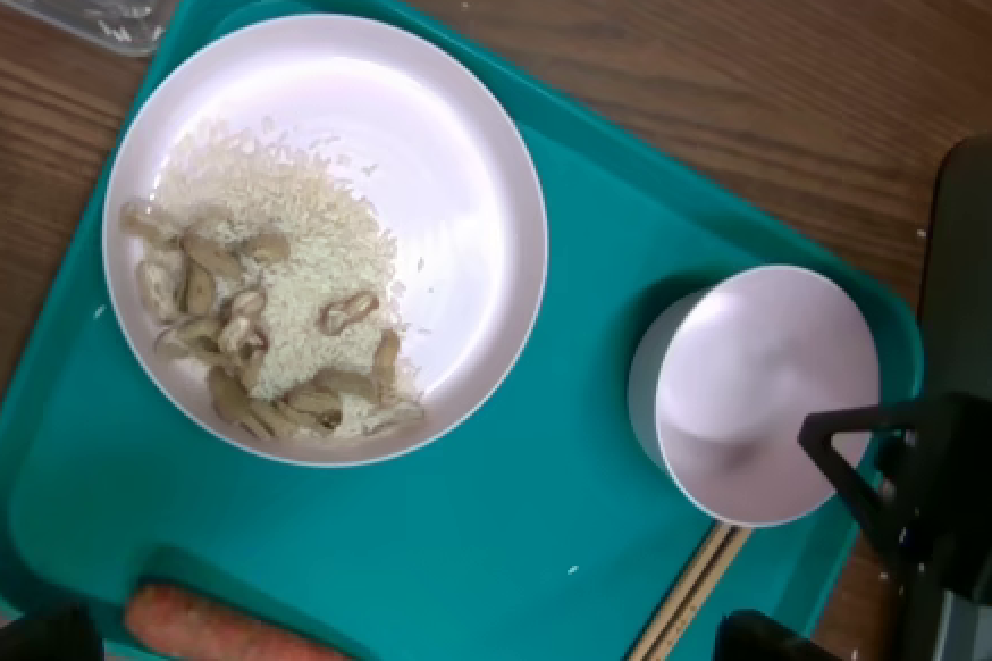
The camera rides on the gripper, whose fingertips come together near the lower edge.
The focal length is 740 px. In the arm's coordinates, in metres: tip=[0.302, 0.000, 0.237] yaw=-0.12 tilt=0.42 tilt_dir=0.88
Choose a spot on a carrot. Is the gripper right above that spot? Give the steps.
Carrot: pixel (182, 623)
Spot straight below the gripper: (281, 404)
Gap right in the image ≈ -0.042 m
Gap up in the image ≈ -0.090 m
Image right, in the arm's axes = (cos(yaw), sin(yaw)) = (cos(-0.12), sin(-0.12)) = (0.993, -0.120)
Image up, in the arm's axes = (-sin(yaw), cos(yaw)) = (0.120, 0.993)
Move = gap right · image right + gap up · image up = -0.042 · (0.993, -0.120) + (-0.090) · (0.120, 0.993) = (-0.053, -0.084) m
Goal = tip + move = (0.302, 0.000) + (-0.053, -0.084) = (0.249, -0.084) m
Distance to move = √((-0.053)² + (-0.084)²) = 0.099 m
Lined up (within 0.02 m)? 0.099 ≥ 0.02, so no
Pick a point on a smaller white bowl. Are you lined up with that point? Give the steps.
Smaller white bowl: pixel (757, 360)
Spot straight below the gripper: (281, 404)
Gap right in the image ≈ 0.240 m
Gap up in the image ≈ 0.015 m
Image right, in the arm's axes = (cos(yaw), sin(yaw)) = (cos(-0.12), sin(-0.12)) = (0.993, -0.120)
Image up, in the arm's axes = (-sin(yaw), cos(yaw)) = (0.120, 0.993)
Move = gap right · image right + gap up · image up = 0.240 · (0.993, -0.120) + 0.015 · (0.120, 0.993) = (0.240, -0.014) m
Goal = tip + move = (0.302, 0.000) + (0.240, -0.014) = (0.542, -0.014) m
Distance to move = √(0.240² + (-0.014)²) = 0.240 m
Lined up (within 0.02 m)? 0.240 ≥ 0.02, so no
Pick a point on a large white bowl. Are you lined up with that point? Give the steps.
Large white bowl: pixel (343, 78)
Spot straight below the gripper: (281, 404)
Gap right in the image ≈ 0.028 m
Gap up in the image ≈ 0.137 m
Image right, in the arm's axes = (cos(yaw), sin(yaw)) = (cos(-0.12), sin(-0.12)) = (0.993, -0.120)
Image up, in the arm's axes = (-sin(yaw), cos(yaw)) = (0.120, 0.993)
Move = gap right · image right + gap up · image up = 0.028 · (0.993, -0.120) + 0.137 · (0.120, 0.993) = (0.044, 0.133) m
Goal = tip + move = (0.302, 0.000) + (0.044, 0.133) = (0.346, 0.133) m
Distance to move = √(0.044² + 0.133²) = 0.140 m
Lined up (within 0.02 m)? 0.140 ≥ 0.02, so no
